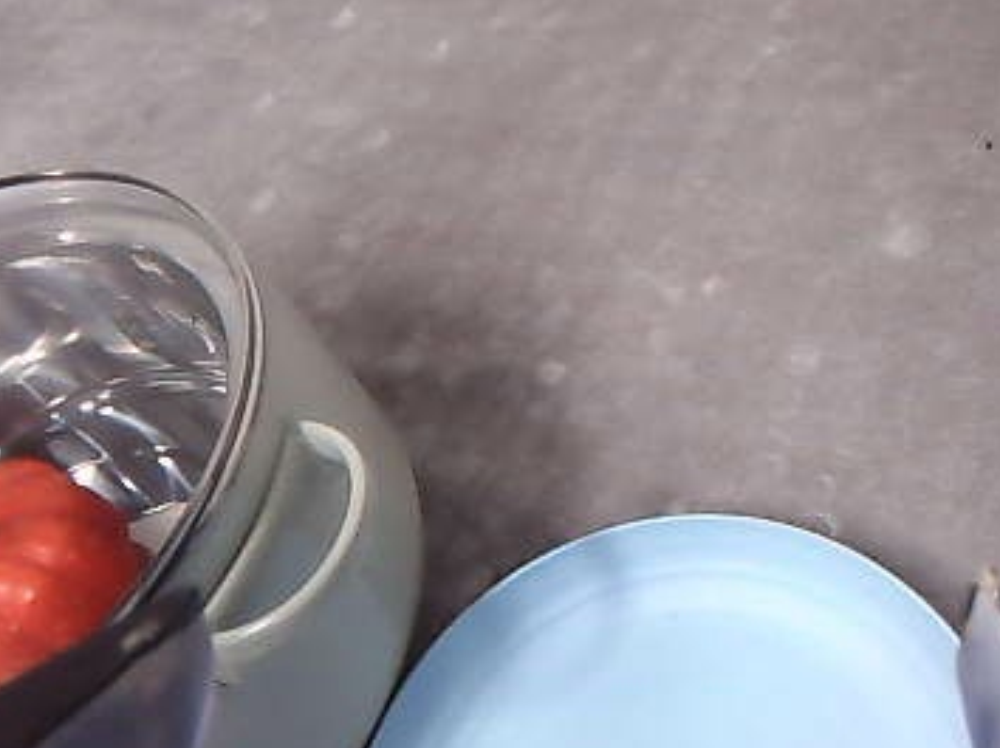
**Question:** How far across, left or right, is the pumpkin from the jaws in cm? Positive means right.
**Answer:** -17.3

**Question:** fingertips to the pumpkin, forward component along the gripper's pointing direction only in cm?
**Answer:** 22.6

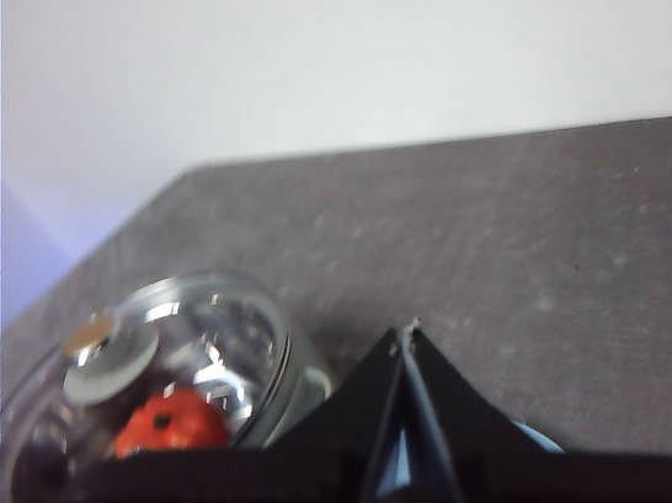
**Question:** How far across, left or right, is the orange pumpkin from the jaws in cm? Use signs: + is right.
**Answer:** -16.4

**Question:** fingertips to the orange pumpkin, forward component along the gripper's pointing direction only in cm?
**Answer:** 21.9

